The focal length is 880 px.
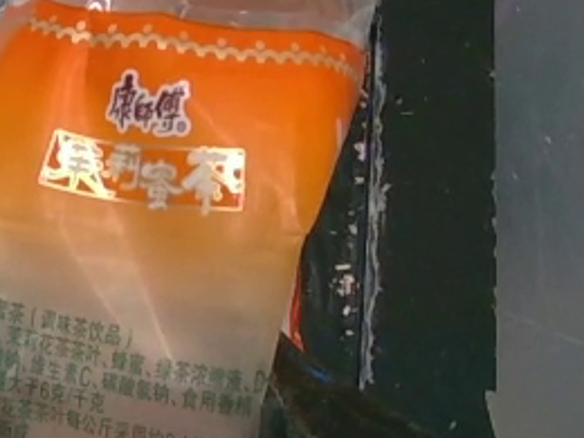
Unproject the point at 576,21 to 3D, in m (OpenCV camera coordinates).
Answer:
(0.122, -0.087, 0.412)

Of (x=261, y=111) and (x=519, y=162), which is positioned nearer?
(x=261, y=111)

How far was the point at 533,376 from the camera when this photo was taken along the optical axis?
35.1 cm

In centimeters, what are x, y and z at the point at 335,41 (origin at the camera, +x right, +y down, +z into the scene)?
(0.5, -2.1, 10.5)

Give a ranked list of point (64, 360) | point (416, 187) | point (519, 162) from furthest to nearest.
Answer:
1. point (519, 162)
2. point (416, 187)
3. point (64, 360)

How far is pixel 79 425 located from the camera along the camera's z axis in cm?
9.6

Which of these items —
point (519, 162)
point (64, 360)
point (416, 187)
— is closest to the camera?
point (64, 360)

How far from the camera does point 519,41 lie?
1.289 ft

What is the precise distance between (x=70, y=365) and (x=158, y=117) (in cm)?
2.9

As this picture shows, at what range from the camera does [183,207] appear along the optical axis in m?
0.095

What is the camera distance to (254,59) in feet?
0.324

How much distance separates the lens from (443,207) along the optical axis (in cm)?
35.0

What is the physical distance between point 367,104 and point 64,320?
0.265 m

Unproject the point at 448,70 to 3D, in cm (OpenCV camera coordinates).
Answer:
(6.1, -6.0, 36.8)

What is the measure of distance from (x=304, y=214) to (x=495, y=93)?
0.965 ft

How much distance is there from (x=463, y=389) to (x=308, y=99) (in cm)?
25.2

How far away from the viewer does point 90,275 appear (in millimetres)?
95

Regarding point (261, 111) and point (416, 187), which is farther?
point (416, 187)

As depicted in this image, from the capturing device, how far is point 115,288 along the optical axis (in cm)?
9.5

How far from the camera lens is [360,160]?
34.1 centimetres

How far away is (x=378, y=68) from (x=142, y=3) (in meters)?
0.258
